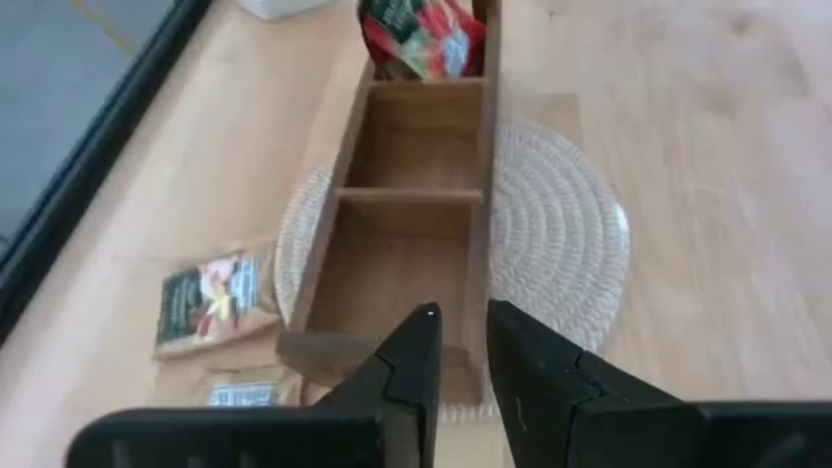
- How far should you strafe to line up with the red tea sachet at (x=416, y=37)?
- 1.2 cm to the left.
